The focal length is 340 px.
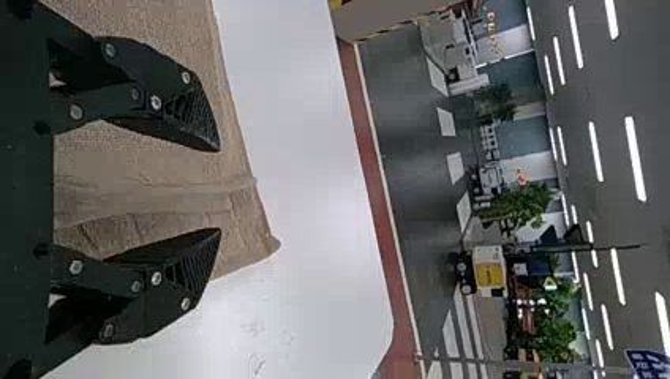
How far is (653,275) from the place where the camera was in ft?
16.71

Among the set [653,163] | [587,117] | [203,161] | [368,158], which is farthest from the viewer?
[587,117]

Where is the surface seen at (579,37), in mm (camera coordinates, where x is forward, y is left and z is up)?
(6565, -4617, 2921)

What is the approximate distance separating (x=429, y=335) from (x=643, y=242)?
4086 millimetres

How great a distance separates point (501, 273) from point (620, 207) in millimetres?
3021

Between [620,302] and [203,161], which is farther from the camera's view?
[620,302]

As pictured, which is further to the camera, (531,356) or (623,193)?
(531,356)

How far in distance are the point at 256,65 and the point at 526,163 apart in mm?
13915

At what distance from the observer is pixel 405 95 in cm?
449.2

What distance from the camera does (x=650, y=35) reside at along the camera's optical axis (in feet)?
13.07

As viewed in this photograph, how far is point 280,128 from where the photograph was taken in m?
0.41

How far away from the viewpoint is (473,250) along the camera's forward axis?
5323mm

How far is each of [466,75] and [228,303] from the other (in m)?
9.12

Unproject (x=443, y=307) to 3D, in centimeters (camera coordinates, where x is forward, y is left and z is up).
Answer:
(426.0, -128.4, -148.5)

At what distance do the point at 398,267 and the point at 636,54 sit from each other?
14.047ft

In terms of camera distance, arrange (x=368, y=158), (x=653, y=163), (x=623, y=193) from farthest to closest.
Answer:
1. (x=623, y=193)
2. (x=653, y=163)
3. (x=368, y=158)

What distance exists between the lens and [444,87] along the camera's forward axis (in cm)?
772.0

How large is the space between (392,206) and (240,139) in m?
3.10

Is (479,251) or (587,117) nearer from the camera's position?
(479,251)

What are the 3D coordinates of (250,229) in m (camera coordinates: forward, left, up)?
(0.331, 0.086, -0.040)

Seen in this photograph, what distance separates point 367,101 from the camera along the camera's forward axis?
3219 mm

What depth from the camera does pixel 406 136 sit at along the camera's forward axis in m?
4.22

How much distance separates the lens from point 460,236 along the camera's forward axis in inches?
242.64
